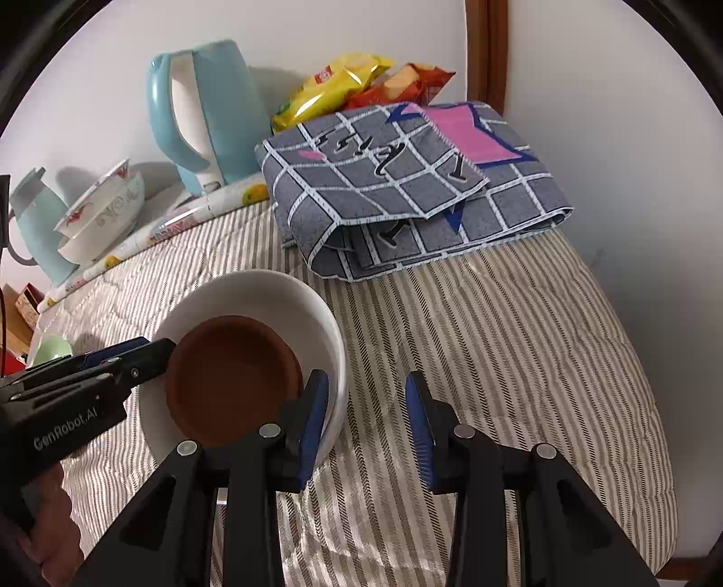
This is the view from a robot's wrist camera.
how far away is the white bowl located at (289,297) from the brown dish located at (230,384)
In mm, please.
That's roughly 54 mm.
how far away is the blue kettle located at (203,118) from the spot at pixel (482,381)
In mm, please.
That's roughly 366 mm.
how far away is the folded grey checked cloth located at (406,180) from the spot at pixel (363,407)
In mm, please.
That's roughly 184 mm.
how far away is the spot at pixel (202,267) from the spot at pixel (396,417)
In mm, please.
That's roughly 228 mm.
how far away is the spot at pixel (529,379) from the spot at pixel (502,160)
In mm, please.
That's roughly 199 mm.
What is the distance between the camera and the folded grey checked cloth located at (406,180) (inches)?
Depth: 8.7 in.
